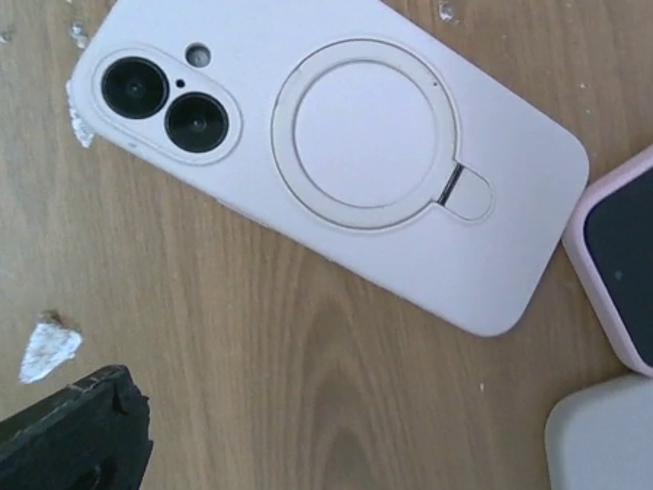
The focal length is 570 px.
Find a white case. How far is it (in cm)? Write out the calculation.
Position in the image: (373, 147)
Opposite edges: (274, 229), (405, 19)
Apparent size = √((405 − 274)² + (229 − 19)²) = 248 px
Physical size ≈ 7.4 cm
Depth = focal length × physical size / apparent size = 570 × 7.4 / 248 = 17.0 cm
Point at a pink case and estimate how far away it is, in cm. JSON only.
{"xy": [573, 240], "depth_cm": 19.6}
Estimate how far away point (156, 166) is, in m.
0.163
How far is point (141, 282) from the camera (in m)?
0.162
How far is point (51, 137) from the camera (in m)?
0.154
